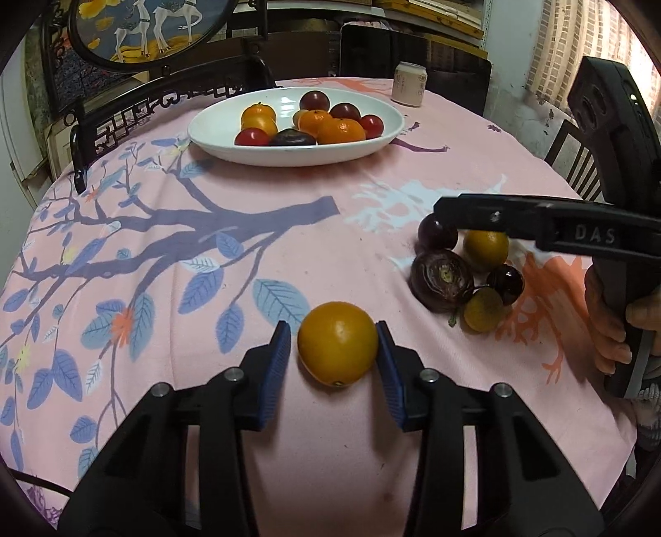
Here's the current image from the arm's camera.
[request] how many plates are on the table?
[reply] there's just one plate.
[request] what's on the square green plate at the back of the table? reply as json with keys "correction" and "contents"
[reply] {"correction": "the plate is white and rounded, not square and green", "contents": "small round fruits in orange, yellow, red and dark colours"}
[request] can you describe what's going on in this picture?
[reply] a gripper with two black jaws is around a round yellow-orange fruit on a table with a pink, leaf-patterned cloth. behind it there's a plate of small fruits and a little jar, and more dark and yellowish fruits sit off to the right. a hand on the right is holding another black device, and there are dark chairs around the table.
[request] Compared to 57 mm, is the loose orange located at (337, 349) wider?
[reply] No
